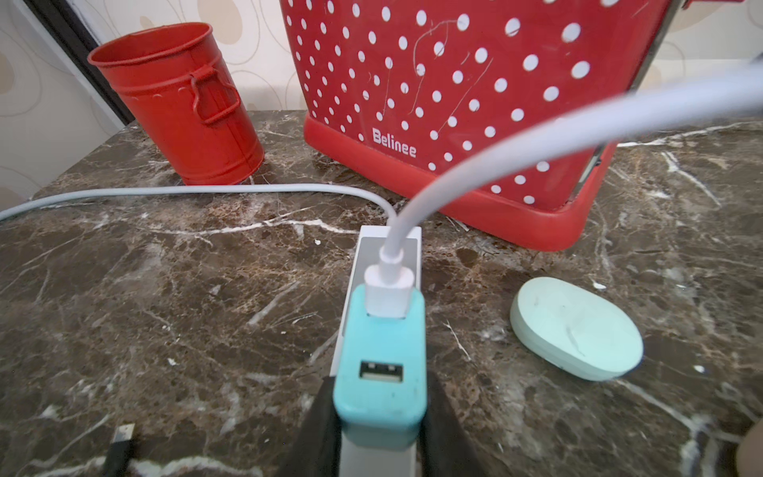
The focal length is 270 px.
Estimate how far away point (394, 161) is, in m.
0.220
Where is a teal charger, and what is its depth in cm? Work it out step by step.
Location: (380, 384)
Edge pixels: (339, 364), (425, 370)
Size in the image = sqrt((425 - 339)**2 + (370 - 364)**2) = 86 px
Actual size ~ 2.5 cm
Depth = focal length * actual size / size in the image = 270 * 2.5 / 86 = 7.8 cm
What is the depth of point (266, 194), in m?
0.271
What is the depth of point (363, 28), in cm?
17.0
